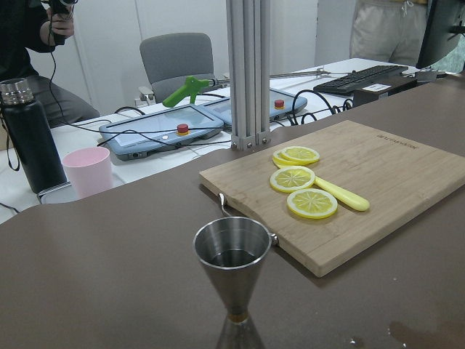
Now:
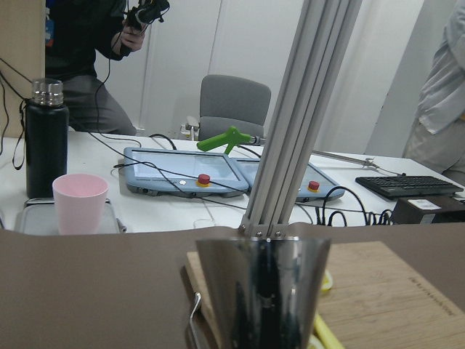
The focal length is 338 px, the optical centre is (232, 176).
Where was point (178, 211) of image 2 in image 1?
[171, 161]
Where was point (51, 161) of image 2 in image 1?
[44, 153]
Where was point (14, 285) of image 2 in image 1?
[76, 234]
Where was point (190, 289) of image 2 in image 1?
[213, 195]
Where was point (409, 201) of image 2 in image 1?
[363, 88]
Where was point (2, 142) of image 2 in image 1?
out of view
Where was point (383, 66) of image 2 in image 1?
out of view
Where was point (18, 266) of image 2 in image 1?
[71, 223]
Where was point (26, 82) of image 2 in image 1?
out of view
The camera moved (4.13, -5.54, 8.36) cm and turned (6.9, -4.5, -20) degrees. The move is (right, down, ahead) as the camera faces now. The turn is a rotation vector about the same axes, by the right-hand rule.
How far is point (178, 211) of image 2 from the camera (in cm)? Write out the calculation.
In image 1: (171, 161)
Lens distortion: small
Without the rotation = (171, 161) rotated by (-6.9, 4.5, 20) degrees = (199, 186)
Parallax in y = 186 − 211 = -25 px
Pixels from centre = 186 − 176 = 10 px
Depth = (focal length × move down − pixels from centre × move ahead) / parallax = (338 × (-5.54) − 10 × 8.36) / (-25) = (-1872.52 − 83.6) / (-25) = -1956.12 / (-25) = 78.2 cm
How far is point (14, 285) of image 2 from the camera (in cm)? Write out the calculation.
In image 1: (76, 234)
Lens distortion: small
Without the rotation = (76, 234) rotated by (-6.9, 4.5, 20) degrees = (87, 221)
Parallax in x = 87 − 14 = 73 px
Pixels from centre = 87 − 232 = -145 px
Depth = (focal length × move right − pixels from centre × move ahead) / parallax = (338 × 4.13 − (-145) × 8.36) / 73 = (1395.94 − (-1212.2)) / 73 = 2608.14 / 73 = 35.7 cm
